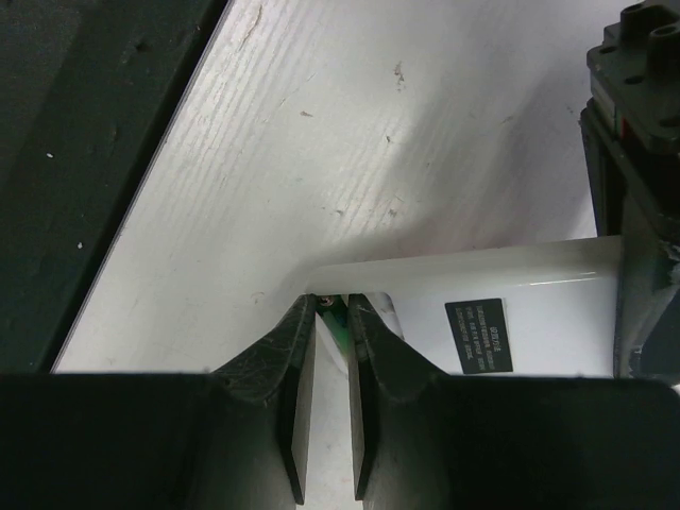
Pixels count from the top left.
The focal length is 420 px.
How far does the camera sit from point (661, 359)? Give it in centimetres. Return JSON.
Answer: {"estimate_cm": 11.8}
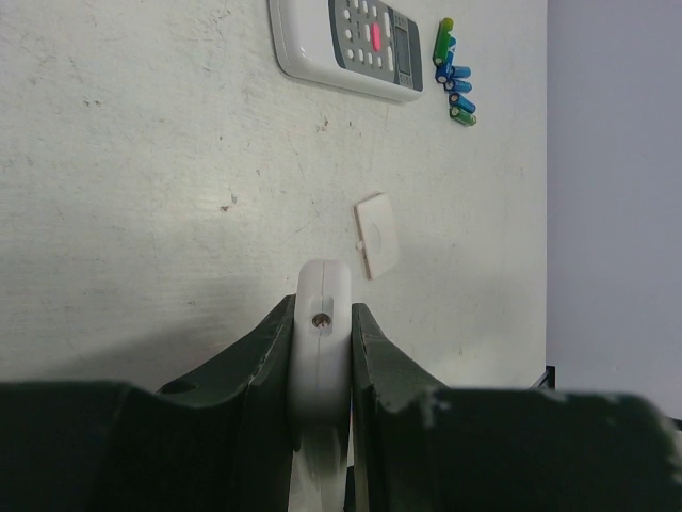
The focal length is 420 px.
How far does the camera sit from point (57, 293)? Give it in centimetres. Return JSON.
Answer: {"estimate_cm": 12.3}
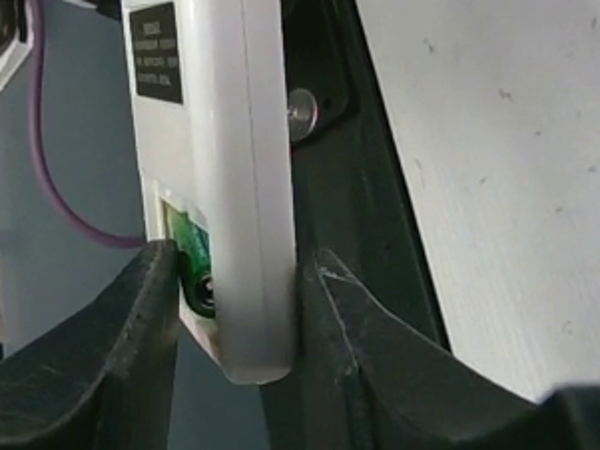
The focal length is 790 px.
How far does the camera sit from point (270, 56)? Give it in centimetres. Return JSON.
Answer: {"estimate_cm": 12.5}
